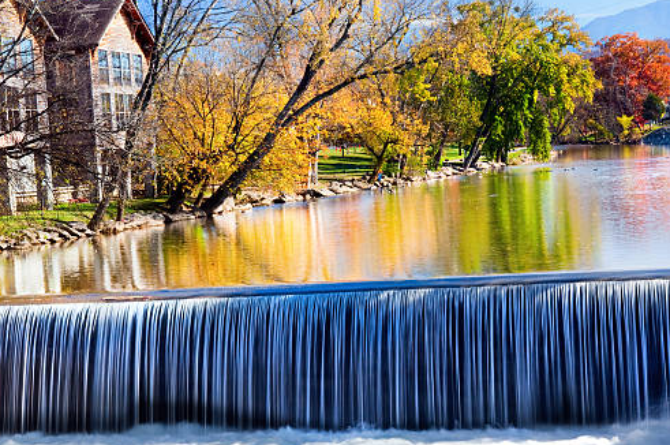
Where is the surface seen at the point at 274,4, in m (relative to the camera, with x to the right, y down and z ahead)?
(-1.97, -7.13, 30.23)

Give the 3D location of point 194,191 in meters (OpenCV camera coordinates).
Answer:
(-5.04, -1.10, 33.05)

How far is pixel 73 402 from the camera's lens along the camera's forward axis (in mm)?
11869

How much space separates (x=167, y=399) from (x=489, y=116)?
164 feet

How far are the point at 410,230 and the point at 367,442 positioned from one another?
1211cm

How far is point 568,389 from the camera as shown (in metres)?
11.1

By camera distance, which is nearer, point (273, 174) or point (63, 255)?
point (63, 255)

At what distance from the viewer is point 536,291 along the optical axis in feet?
37.9

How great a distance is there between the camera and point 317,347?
38.6 ft

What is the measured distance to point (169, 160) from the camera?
30.2m

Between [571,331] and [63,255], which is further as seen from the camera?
[63,255]

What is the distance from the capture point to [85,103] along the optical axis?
75.3 ft

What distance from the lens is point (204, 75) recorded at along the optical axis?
1295 inches

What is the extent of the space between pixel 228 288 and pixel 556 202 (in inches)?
705

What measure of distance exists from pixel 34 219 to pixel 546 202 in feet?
50.6

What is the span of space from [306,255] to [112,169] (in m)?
11.6

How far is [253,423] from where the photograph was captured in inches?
457

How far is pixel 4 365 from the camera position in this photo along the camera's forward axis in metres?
12.1

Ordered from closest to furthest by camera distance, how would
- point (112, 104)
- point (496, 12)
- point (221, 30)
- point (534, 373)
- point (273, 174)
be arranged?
point (534, 373) < point (221, 30) < point (273, 174) < point (112, 104) < point (496, 12)

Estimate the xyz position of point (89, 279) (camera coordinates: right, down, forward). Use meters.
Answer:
(-4.55, 1.05, 17.03)

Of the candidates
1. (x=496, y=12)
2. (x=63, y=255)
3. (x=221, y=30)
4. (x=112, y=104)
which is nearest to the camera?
(x=63, y=255)

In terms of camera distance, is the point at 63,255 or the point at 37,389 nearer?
the point at 37,389

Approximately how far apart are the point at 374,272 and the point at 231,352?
4.62 m
